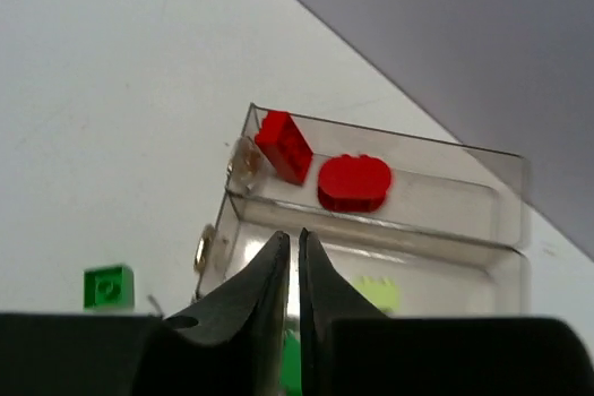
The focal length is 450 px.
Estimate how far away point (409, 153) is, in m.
0.39
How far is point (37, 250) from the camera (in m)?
0.38
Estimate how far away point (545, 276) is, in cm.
37.7
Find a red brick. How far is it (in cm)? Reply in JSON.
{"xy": [285, 147], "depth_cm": 36.2}
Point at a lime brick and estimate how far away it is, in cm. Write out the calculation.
Location: (377, 291)
Edge pixels: (364, 276), (398, 307)
Apparent span = sqrt((398 - 364)**2 + (307 - 276)**2) = 46 px
True span ~ 3.4 cm
Depth = focal length * true span / apparent span = 450 * 3.4 / 46 = 33.3 cm
